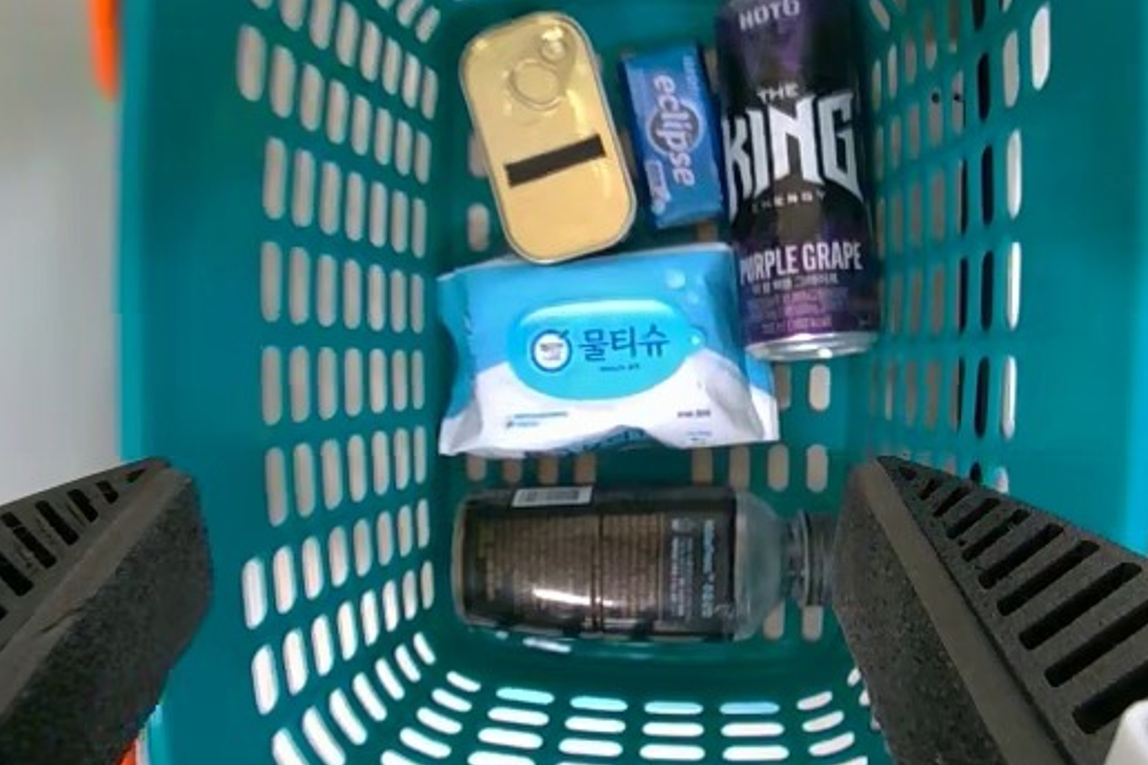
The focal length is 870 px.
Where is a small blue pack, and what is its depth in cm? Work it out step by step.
Position in the image: (673, 132)
Edge pixels: (659, 49), (690, 222)
Size in pixels = sqrt((690 - 659)^2 + (222 - 49)^2) = 176 px
Physical size ≈ 7.9 cm
Distance from the camera = focal length * physical size / size in pixels = 870 * 7.9 / 176 = 39.1 cm
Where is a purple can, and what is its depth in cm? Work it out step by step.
Position in the image: (795, 156)
Edge pixels: (724, 169), (866, 159)
Size in pixels = sqrt((866 - 724)^2 + (169 - 159)^2) = 142 px
Physical size ≈ 5.7 cm
Distance from the camera = focal length * physical size / size in pixels = 870 * 5.7 / 142 = 34.9 cm
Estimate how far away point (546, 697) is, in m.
0.40
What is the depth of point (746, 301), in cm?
35.9
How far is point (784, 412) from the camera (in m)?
0.41
